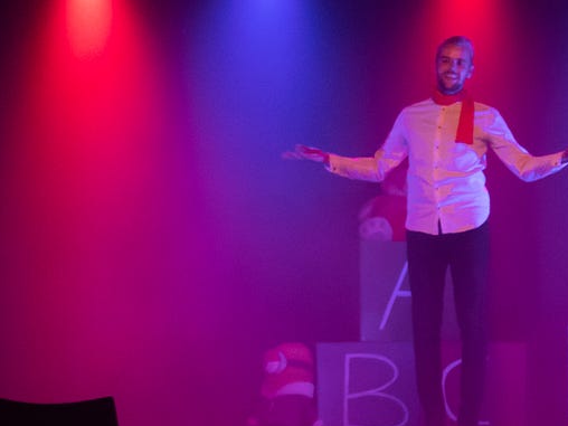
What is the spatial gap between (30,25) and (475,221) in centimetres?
299

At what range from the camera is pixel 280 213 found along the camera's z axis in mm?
7908

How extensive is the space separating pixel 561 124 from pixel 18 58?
3.23 meters

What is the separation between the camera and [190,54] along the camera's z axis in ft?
26.0

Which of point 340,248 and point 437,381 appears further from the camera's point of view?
point 340,248

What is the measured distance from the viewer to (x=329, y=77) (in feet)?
25.9

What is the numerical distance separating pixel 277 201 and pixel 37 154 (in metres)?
1.42

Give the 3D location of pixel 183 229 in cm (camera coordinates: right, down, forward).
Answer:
(-59, 10, 791)

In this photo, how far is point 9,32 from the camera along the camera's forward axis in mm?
7899

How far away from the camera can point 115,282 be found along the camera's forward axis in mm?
7888

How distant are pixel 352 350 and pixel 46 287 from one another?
82.8 inches

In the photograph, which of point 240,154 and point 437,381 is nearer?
point 437,381

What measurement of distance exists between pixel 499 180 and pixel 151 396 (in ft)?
7.95

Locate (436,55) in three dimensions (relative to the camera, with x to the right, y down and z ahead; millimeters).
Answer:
(823, -854, 7030)

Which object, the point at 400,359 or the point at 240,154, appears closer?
the point at 400,359

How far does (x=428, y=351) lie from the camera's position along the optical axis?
6.65 meters

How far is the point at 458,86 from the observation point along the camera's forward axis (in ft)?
22.5

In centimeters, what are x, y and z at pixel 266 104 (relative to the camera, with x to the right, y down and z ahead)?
(-10, -65, 793)

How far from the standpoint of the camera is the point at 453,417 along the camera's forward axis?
674 centimetres

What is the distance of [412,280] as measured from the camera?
6.69m

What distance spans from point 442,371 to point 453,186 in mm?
961
